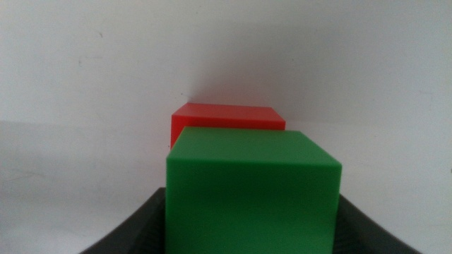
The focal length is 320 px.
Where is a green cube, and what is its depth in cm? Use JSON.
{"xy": [252, 190], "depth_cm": 10.1}
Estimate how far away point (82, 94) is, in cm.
18.7
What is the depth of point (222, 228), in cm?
10.2
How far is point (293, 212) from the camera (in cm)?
10.2
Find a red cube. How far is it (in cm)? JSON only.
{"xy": [227, 117], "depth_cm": 16.0}
